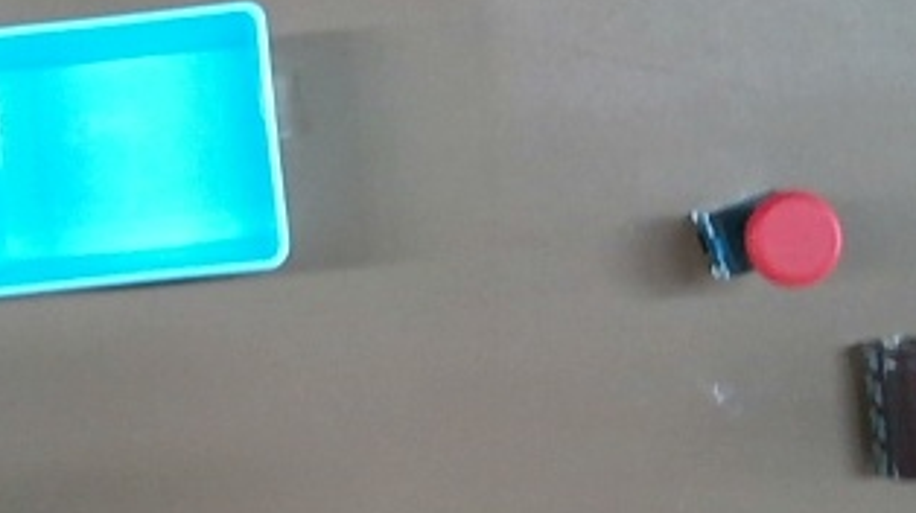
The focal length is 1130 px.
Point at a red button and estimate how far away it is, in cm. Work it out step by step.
Location: (794, 234)
Edge pixels: (793, 190), (793, 287)
Size in the image = 287 − 190 = 97 px
Real size ≈ 3.8 cm
Depth = focal length × real size ÷ size in the image = 1130 × 3.8 ÷ 97 = 44.3 cm
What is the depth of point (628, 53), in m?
0.526
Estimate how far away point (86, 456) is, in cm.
52.9
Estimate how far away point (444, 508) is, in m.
0.528
